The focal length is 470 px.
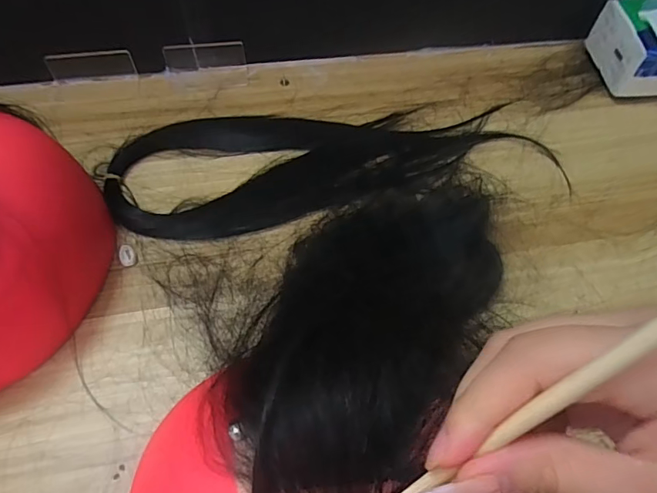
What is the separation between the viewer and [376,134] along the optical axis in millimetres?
447

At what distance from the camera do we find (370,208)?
1.214ft

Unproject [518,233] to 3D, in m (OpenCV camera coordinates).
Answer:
(0.152, -0.011, 0.372)

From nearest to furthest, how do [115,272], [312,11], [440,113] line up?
[115,272], [440,113], [312,11]

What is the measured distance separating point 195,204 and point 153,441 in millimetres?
216

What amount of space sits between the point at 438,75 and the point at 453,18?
0.630ft

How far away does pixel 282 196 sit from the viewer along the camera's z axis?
1.307 feet

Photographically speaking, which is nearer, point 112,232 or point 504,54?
point 112,232

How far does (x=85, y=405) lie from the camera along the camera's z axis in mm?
307

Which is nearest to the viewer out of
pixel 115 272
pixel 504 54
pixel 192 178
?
pixel 115 272

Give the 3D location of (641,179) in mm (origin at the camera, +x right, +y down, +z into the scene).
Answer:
(285, -61, 422)

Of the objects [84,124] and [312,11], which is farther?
[312,11]

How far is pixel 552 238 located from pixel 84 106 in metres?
0.45

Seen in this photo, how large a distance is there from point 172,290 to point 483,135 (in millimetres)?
321

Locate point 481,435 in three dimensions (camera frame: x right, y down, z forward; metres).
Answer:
(0.045, 0.055, 0.136)

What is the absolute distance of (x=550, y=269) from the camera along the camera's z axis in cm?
36.1

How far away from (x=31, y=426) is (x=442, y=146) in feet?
1.29

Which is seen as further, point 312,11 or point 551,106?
point 312,11

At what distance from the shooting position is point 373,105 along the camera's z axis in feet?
1.53

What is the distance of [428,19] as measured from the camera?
646mm

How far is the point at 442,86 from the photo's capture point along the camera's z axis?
0.48 meters

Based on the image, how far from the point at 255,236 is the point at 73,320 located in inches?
5.63

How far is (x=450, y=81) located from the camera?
0.49 metres
